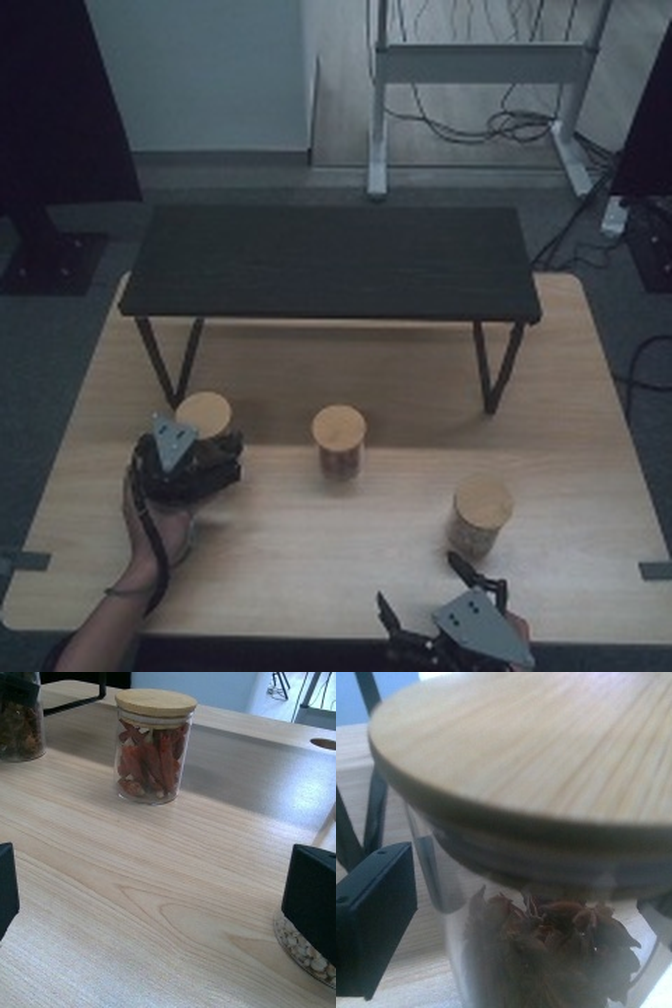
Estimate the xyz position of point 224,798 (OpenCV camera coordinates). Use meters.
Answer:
(0.043, -0.032, 0.247)

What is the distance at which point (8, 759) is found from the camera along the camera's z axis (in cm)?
25.3

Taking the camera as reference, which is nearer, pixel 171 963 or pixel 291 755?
pixel 171 963

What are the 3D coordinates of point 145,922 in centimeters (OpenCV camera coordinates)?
(-1.1, 3.6, 13.6)

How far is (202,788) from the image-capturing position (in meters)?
0.257

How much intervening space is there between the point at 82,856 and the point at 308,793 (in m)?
0.203

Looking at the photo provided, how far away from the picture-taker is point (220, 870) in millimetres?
174

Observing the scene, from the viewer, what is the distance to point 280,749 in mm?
365

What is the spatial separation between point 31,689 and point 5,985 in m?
0.216

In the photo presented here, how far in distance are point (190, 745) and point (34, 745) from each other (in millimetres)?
170

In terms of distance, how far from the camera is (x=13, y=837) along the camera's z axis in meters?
0.169

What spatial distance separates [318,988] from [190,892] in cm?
6.3

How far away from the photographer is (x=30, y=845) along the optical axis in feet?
0.548

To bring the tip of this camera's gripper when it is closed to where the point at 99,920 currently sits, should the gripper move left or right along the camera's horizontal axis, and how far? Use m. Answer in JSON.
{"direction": "left", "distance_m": 0.022}

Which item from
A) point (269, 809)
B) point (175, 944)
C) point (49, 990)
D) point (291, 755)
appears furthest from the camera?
point (291, 755)

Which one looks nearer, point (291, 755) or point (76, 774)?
point (76, 774)

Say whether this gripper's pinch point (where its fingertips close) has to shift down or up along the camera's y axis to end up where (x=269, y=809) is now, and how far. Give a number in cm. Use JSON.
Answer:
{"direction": "up", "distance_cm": 2.9}

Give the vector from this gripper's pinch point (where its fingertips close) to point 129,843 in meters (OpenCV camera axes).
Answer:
(-0.015, -0.005, 0.069)

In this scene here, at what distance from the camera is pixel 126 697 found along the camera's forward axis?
200 mm

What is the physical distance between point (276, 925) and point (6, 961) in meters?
0.113

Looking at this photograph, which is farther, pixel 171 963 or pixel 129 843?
pixel 129 843

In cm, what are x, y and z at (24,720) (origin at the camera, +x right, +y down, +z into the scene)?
(-12.1, -10.2, 24.3)

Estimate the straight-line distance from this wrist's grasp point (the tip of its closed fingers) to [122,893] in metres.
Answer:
0.042

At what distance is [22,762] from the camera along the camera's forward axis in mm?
259

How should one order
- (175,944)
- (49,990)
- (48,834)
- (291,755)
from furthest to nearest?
(291,755), (48,834), (175,944), (49,990)

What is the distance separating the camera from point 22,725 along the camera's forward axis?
0.803 feet

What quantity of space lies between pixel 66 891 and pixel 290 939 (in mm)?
99
